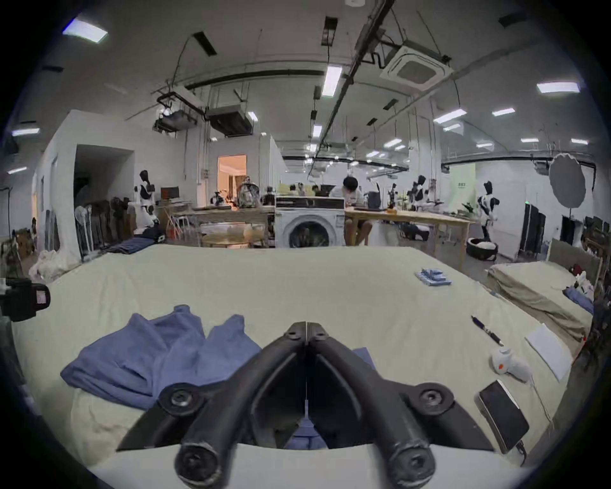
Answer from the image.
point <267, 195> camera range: 281 cm.
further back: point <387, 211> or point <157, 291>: Point <387, 211>.
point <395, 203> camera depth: 622 cm.
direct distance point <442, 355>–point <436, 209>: 475 cm.
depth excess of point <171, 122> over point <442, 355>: 351 cm.
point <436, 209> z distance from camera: 376 cm.
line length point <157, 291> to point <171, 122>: 636 cm.
